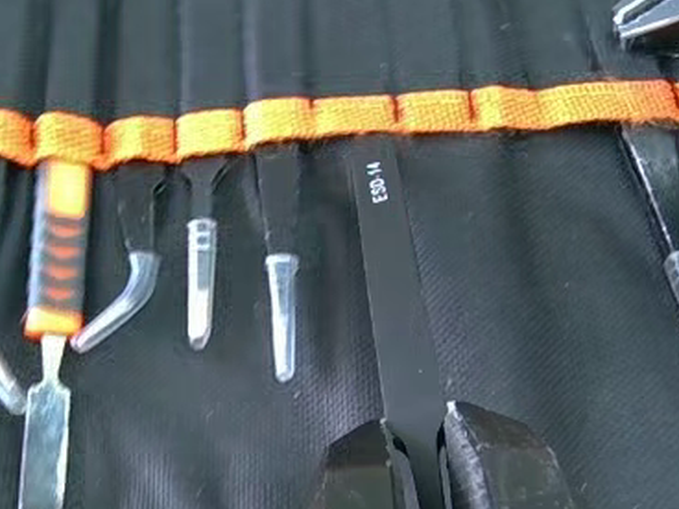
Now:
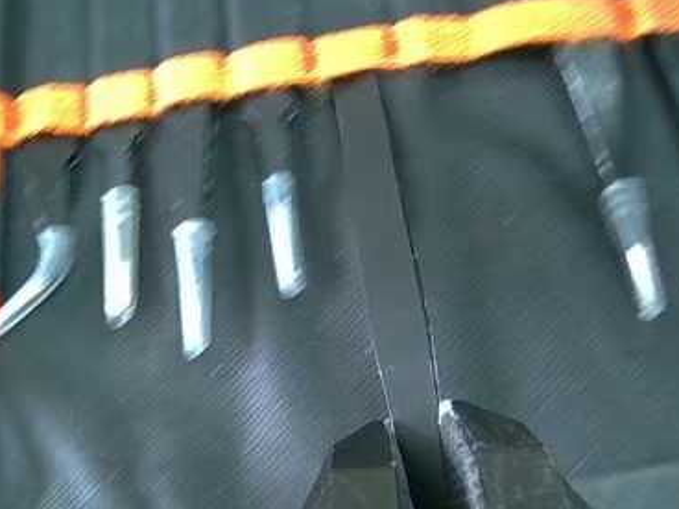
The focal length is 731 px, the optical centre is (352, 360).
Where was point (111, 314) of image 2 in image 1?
[193, 336]
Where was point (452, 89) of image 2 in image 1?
[528, 154]
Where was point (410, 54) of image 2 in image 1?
[490, 119]
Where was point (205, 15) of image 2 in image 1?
[293, 62]
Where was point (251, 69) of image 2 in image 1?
[339, 115]
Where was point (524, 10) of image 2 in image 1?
[592, 89]
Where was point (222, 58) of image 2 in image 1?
[310, 103]
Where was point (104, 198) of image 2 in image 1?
[189, 226]
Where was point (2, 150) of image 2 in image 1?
[95, 173]
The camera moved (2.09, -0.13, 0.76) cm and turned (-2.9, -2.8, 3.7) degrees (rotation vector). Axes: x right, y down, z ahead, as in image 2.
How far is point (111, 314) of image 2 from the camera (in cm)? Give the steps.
In image 1: (193, 336)
Lens distortion: small
Without the rotation = (193, 336) rotated by (2.9, 2.8, -3.7) degrees = (227, 308)
Shift in x = 227 - 111 = 116 px
Pixels from centre = 227 - 352 = -125 px
Depth = (focal length × move right - pixels from centre × move ahead) / shift = (731 × 2.09 - (-125) × 0.76) / 116 = (1527.79 - (-95)) / 116 = 1622.79 / 116 = 14.0 cm
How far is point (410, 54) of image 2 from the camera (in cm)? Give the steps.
In image 1: (490, 119)
Lens distortion: small
Without the rotation = (490, 119) rotated by (2.9, 2.8, -3.7) degrees = (513, 65)
Shift in x = 513 - 410 = 103 px
Pixels from centre = 513 - 352 = 161 px
Depth = (focal length × move right - pixels from centre × move ahead) / shift = (731 × 2.09 - 161 × 0.76) / 103 = (1527.79 - 122.36) / 103 = 1405.43 / 103 = 13.6 cm
